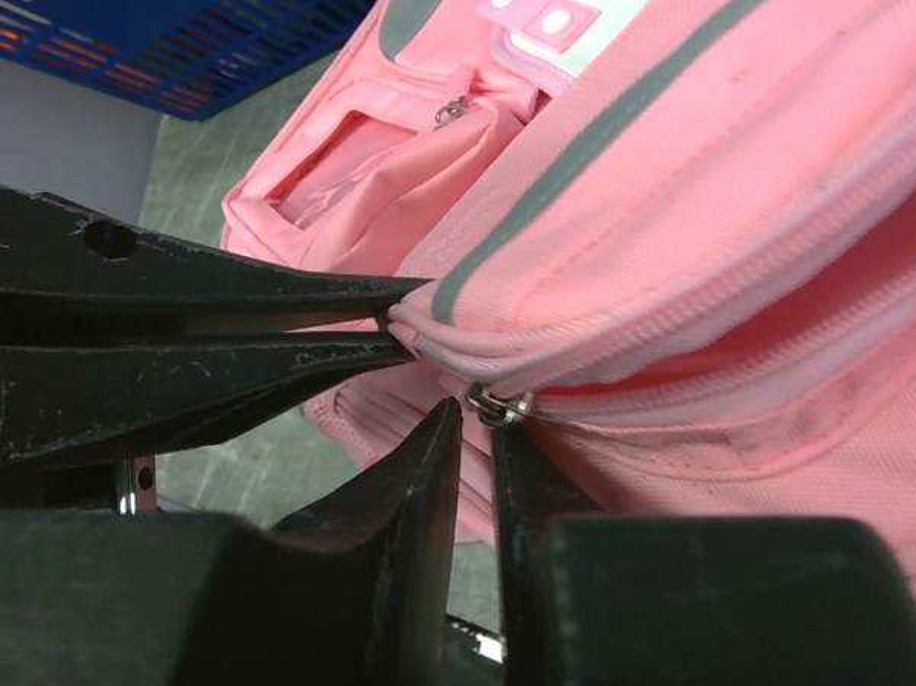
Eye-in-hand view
- Can you tell me the distance from the gripper's fingers to the pink fabric near (733, 317) (cm)? A rough figure will do. Number only.
= 7
- Could you estimate how far the little metal zip slider near (499, 413) is from the camera (cm)? A rough figure will do. Number only.
= 13
